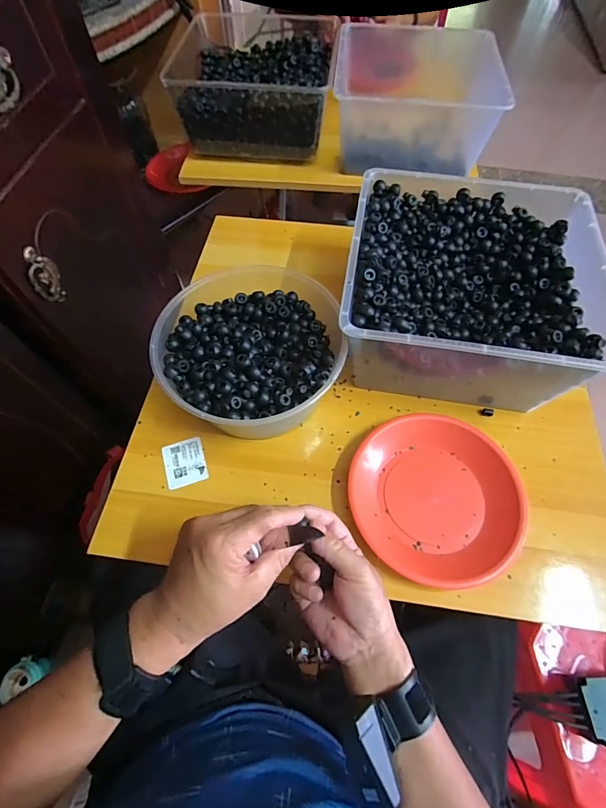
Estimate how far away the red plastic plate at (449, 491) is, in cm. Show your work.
Endpoints: (348, 501), (527, 501)
Actual size ≈ 21.5 cm
Size in the image = 527 - 348 = 179 px
Focal length ≈ 380 px
Depth = focal length · actual size / size in the image = 380 · 21.5 / 179 = 45.6 cm
